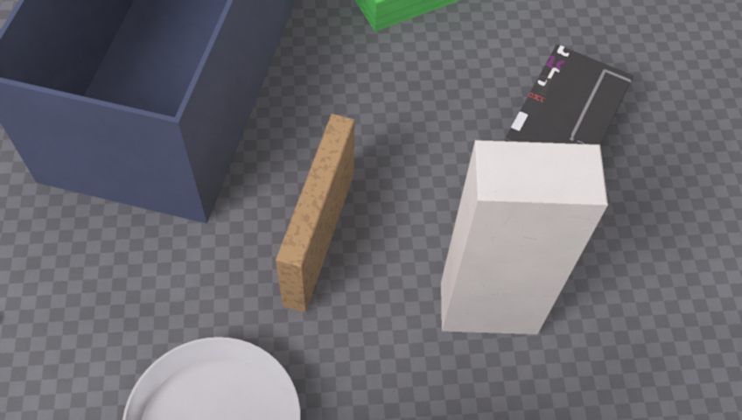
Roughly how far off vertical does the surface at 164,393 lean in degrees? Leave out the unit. 90
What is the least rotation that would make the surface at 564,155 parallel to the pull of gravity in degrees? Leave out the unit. 90
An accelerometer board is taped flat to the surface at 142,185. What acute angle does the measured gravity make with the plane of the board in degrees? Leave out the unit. 0
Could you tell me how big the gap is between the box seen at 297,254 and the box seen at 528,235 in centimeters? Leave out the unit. 7.2
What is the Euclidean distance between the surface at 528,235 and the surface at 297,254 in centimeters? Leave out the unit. 12.6
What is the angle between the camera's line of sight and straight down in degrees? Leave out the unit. 29
